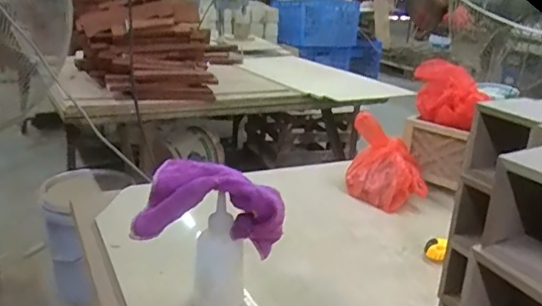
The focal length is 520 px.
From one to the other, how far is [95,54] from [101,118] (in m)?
0.279

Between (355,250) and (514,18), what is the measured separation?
1.099m

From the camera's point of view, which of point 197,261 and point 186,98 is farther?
point 186,98

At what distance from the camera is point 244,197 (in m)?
0.566

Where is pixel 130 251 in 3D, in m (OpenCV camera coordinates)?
(-0.197, 0.137, 0.730)

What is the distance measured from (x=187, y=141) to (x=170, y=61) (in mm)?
909

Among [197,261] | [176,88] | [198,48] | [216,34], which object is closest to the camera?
[197,261]

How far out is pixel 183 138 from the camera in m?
2.416

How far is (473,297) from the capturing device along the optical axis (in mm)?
332

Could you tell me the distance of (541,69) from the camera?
157.8cm

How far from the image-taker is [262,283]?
2.057 ft

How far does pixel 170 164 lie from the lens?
1.943ft

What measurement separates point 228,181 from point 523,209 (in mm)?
314

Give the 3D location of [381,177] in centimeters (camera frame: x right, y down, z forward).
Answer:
(19.7, 4.3, 93.0)

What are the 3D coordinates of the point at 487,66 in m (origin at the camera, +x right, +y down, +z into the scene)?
(0.677, -0.271, 1.634)

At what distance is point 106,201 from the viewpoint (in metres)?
0.870

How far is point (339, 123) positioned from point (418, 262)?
5.256 ft

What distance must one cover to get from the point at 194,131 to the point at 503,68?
1328 mm

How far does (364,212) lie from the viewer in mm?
898

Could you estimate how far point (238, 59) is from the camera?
2.266m

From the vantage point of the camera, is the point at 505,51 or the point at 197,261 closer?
the point at 197,261

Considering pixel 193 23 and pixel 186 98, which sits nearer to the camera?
pixel 186 98

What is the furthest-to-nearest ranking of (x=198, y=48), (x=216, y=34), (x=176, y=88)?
(x=216, y=34) > (x=198, y=48) > (x=176, y=88)
